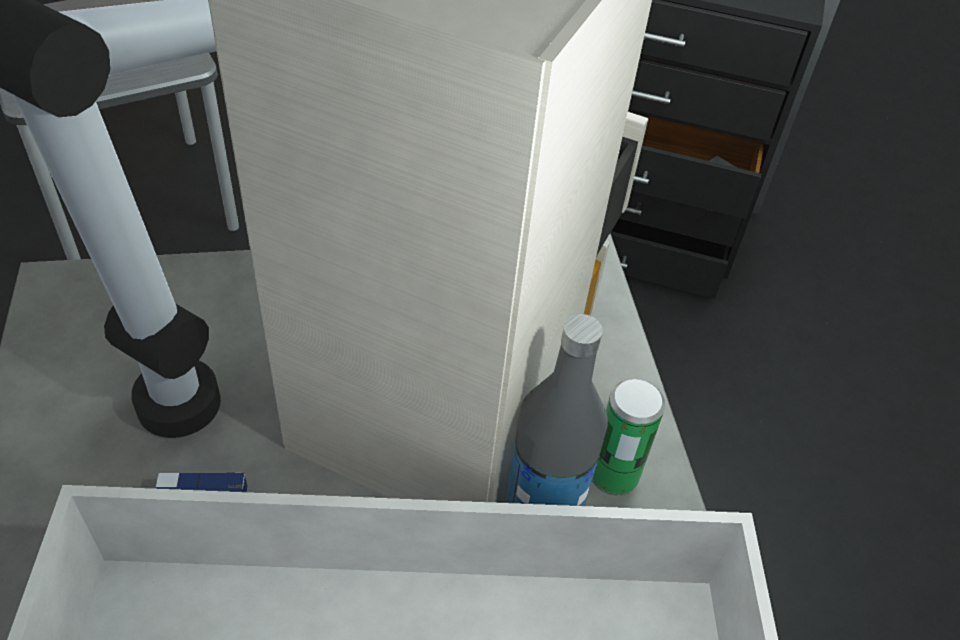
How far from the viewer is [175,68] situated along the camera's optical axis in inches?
78.93

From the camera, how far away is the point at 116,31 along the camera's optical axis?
70.4 centimetres

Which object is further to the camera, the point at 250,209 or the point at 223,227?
the point at 223,227

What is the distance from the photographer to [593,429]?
0.770m

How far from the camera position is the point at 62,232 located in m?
2.107

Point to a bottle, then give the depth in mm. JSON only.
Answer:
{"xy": [561, 425], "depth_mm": 759}

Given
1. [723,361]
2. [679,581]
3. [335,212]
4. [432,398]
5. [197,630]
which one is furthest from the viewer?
[723,361]

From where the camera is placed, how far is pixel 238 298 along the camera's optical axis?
1111 millimetres

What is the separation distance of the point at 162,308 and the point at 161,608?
0.275m

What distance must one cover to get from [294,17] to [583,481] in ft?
1.504

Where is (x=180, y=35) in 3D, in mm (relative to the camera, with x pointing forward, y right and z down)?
(794, -257, -244)

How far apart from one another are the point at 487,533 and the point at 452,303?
0.249 meters

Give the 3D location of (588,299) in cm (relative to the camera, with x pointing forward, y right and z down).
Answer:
(105.2, 12.3, -2.3)

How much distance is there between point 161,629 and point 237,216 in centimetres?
166.9

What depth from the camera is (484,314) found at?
68.1 centimetres

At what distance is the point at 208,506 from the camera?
0.800 m

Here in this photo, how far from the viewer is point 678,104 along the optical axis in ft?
6.604

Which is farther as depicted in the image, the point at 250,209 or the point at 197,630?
the point at 197,630
